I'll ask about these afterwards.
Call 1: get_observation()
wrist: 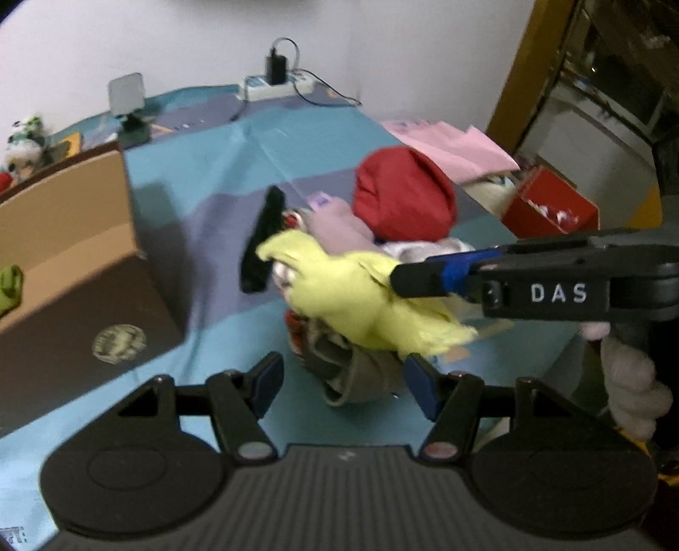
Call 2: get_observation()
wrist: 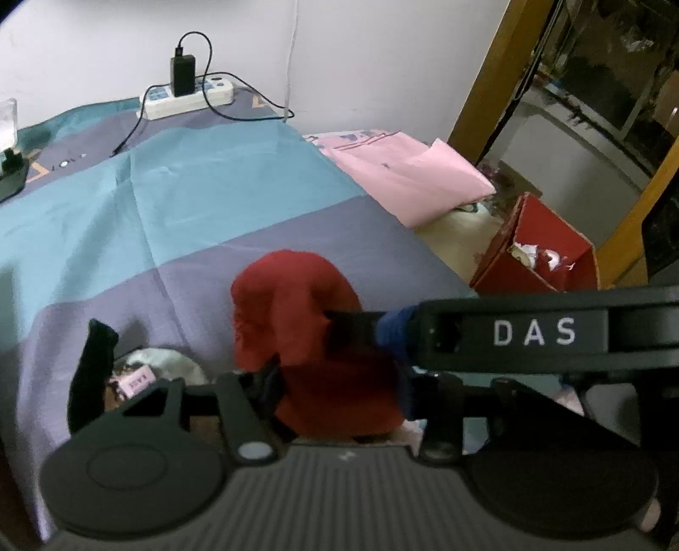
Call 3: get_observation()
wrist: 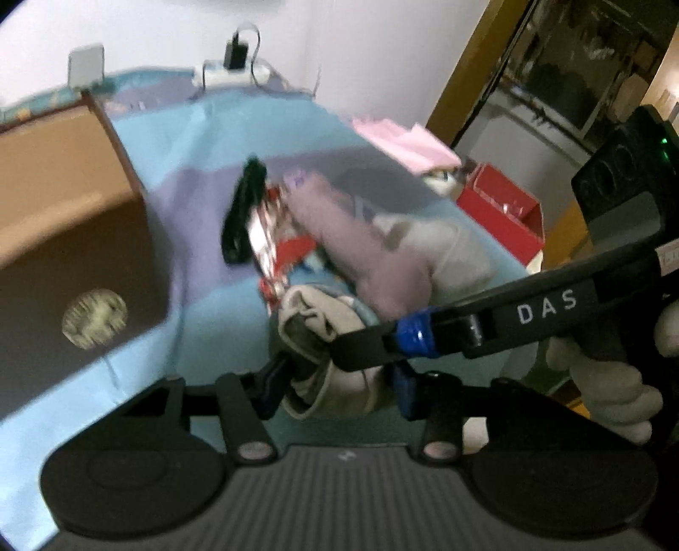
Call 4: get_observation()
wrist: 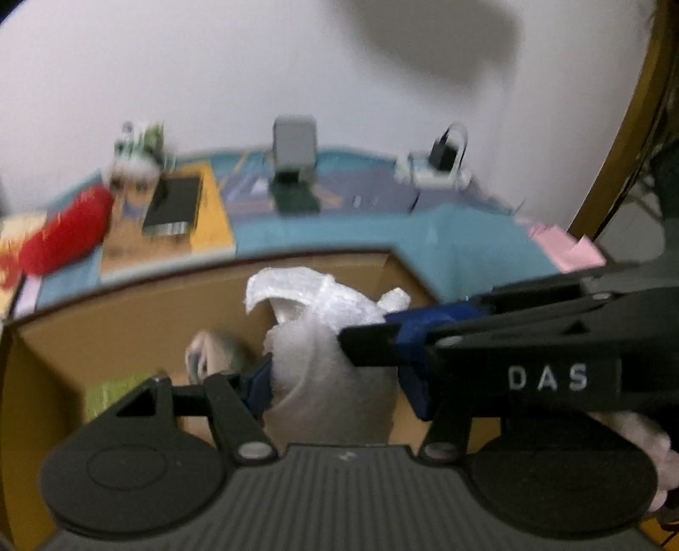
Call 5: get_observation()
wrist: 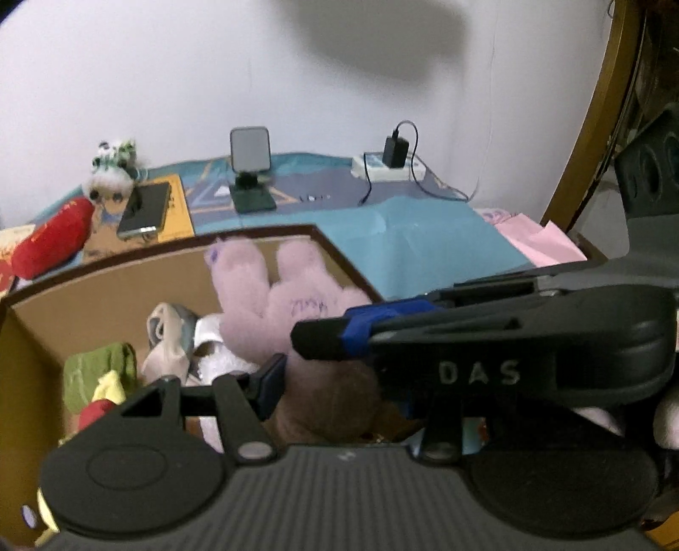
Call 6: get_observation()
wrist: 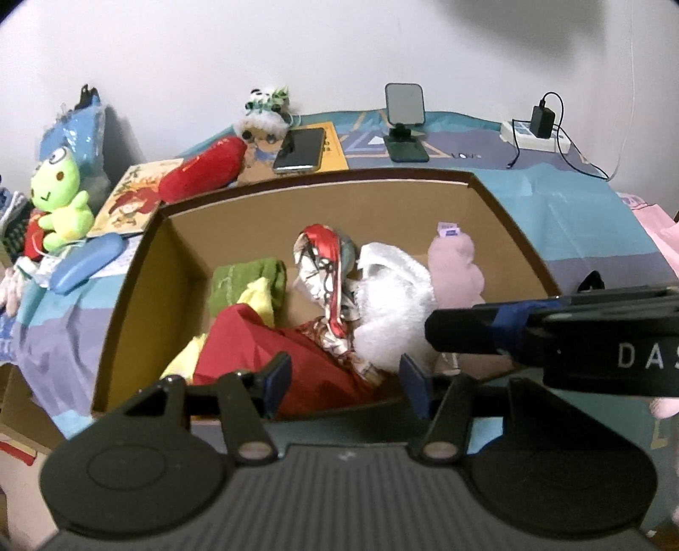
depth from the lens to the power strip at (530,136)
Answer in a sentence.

The z-distance from the camera to the power strip at (530,136) is 55.2 centimetres.

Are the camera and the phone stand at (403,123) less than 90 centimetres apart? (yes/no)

Yes

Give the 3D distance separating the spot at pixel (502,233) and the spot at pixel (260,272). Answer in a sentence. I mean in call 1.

Measured in 3D, the distance from the spot at pixel (502,233) to the spot at pixel (260,272) is 33.7 centimetres.

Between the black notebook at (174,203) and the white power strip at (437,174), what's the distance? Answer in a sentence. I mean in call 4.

The actual distance between the black notebook at (174,203) and the white power strip at (437,174) is close to 50.4 centimetres.

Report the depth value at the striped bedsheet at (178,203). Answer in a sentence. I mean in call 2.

The camera is separated from the striped bedsheet at (178,203) by 28.4 centimetres.

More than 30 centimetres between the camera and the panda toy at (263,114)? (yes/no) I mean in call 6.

Yes

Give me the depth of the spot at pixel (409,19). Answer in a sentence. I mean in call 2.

From the lens, the spot at pixel (409,19) is about 62.4 centimetres away.

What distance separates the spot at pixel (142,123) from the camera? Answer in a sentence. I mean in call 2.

The spot at pixel (142,123) appears at a camera distance of 36.9 centimetres.

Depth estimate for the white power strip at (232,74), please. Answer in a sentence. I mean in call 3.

From the lens, the white power strip at (232,74) is about 52.7 centimetres away.

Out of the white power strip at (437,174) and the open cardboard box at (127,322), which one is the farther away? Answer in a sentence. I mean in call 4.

Between the white power strip at (437,174) and the open cardboard box at (127,322), the object deeper in the scene is the white power strip.

